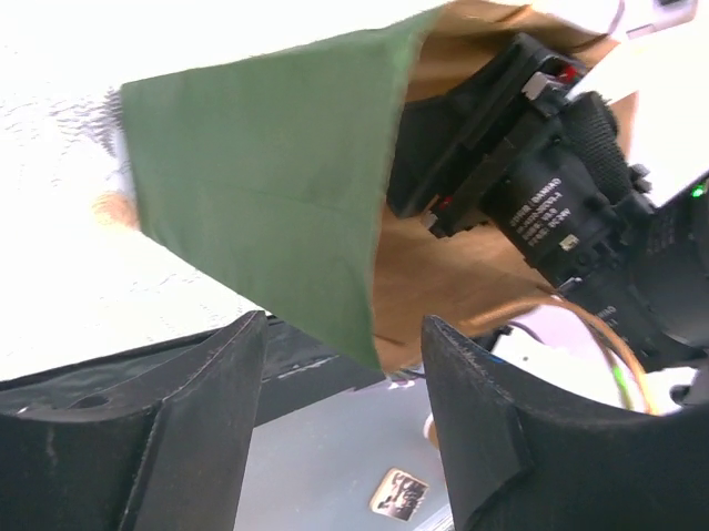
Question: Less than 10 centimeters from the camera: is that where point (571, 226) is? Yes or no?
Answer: No.

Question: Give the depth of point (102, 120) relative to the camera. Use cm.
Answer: Approx. 31 centimeters.

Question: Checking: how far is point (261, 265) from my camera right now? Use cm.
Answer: Approx. 20 centimeters.

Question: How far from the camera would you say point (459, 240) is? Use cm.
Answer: Approx. 28 centimeters.

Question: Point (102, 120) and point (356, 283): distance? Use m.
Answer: Approx. 0.26 meters.

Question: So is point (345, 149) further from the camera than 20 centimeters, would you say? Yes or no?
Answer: No.

